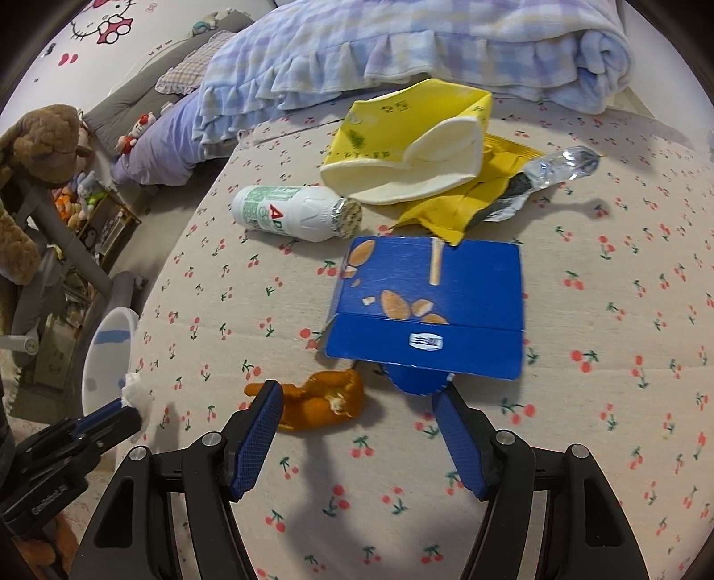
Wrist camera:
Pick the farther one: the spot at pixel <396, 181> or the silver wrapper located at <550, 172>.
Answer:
The spot at pixel <396, 181>
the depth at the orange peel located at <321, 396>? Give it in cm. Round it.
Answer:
12 cm
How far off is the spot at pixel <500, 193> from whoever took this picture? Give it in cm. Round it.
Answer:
12 cm
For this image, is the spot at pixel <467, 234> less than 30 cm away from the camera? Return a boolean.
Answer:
True
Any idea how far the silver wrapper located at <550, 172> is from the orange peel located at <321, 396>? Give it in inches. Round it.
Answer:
7 in
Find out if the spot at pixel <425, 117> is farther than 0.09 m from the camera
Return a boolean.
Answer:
True
